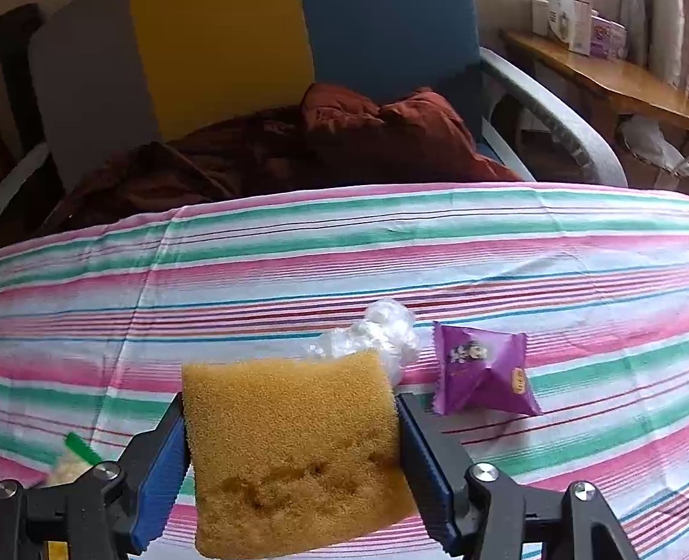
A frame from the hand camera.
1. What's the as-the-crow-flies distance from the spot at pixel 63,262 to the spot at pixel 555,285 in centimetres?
45.3 cm
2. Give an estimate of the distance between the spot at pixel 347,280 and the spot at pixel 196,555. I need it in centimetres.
19.9 cm
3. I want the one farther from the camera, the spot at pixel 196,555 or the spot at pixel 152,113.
The spot at pixel 152,113
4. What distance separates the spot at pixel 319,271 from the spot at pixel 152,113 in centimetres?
72.5 cm
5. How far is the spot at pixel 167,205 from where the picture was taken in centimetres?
49.9 cm
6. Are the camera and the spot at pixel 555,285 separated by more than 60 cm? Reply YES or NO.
NO
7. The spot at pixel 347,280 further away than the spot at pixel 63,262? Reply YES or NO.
NO
